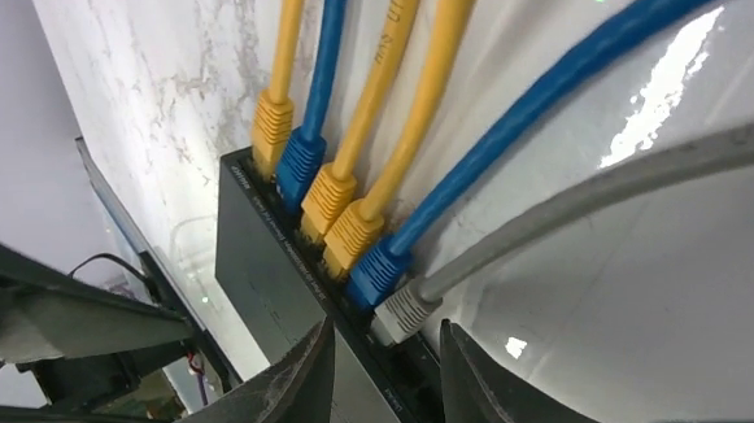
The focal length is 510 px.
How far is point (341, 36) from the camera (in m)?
0.143
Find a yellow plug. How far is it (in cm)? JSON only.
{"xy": [352, 234], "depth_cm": 15.4}
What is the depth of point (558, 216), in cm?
10.8
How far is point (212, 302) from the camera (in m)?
0.431
